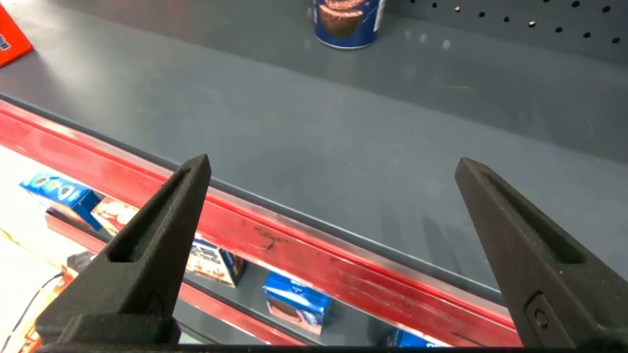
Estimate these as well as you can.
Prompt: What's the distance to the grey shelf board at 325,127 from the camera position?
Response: 24.5 centimeters

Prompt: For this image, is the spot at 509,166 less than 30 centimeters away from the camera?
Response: yes

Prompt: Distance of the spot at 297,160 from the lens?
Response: 22.8 centimeters

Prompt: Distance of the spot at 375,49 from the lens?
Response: 30.2 centimeters

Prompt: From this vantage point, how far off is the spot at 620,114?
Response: 24.8 centimeters

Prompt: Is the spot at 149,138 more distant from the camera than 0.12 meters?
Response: yes

